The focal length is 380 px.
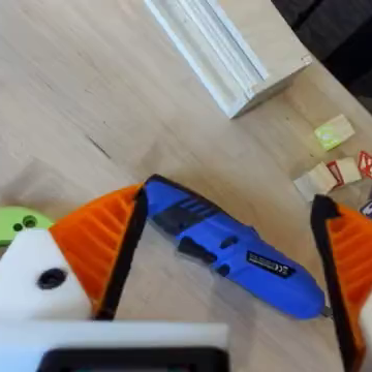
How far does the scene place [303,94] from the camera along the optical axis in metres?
0.473

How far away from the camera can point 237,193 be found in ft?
1.278

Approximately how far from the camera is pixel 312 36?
6.356ft

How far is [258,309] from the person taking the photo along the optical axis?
1.178ft

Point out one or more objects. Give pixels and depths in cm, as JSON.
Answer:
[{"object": "blue screwdriver", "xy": [232, 257], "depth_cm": 32.2}]

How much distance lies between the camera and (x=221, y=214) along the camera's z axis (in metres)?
0.333

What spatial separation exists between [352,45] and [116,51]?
48.96 inches

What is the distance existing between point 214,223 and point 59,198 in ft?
0.429

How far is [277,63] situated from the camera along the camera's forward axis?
1.304ft

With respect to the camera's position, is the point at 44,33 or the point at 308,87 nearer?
the point at 44,33

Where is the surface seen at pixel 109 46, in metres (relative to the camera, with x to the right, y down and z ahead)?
(-0.077, -0.140, 0.388)

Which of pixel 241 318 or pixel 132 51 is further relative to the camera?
pixel 132 51

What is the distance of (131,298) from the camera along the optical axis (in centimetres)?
32.1

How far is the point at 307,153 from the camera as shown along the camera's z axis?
44.4cm

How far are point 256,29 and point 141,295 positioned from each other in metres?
0.295

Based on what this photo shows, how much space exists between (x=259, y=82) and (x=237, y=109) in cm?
3.6

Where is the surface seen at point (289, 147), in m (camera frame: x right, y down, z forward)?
(0.122, -0.046, 0.436)
